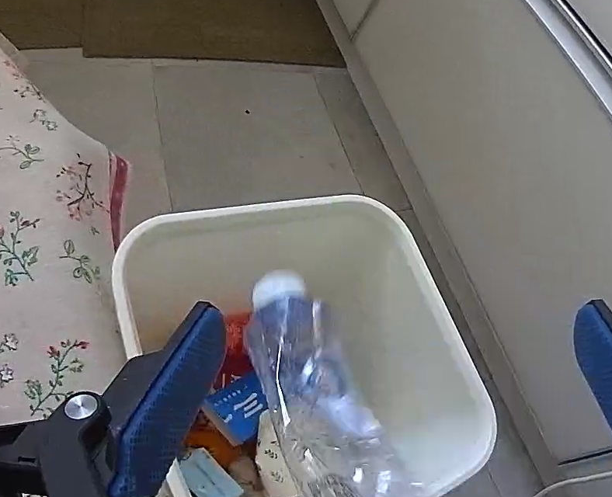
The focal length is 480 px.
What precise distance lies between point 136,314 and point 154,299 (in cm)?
1.8

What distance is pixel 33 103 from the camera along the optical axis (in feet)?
0.997

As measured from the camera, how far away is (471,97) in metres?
0.557

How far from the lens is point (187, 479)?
0.349 m

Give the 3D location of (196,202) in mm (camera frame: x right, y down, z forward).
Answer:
(-147, -58, 629)

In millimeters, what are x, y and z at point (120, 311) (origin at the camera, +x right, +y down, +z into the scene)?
(-108, 38, 261)

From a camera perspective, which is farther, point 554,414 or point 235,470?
point 554,414

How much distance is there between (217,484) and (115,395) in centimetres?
32.2

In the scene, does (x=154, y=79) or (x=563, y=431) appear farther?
(x=154, y=79)

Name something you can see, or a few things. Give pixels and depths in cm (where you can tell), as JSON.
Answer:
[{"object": "white rectangular trash bin", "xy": [401, 334], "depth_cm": 38.8}, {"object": "brown mat", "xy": [169, 1], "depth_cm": 77.6}, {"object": "clear plastic bottle", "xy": [325, 419]}]

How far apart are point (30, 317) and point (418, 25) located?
61.1 centimetres

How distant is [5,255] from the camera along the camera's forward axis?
24.9 cm

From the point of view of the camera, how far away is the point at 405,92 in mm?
670

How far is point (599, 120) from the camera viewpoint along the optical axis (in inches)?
16.00

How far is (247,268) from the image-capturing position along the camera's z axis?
371 mm

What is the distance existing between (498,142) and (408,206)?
0.249 m

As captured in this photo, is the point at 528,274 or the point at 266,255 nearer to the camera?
the point at 266,255

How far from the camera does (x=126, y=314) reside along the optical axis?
0.262 meters
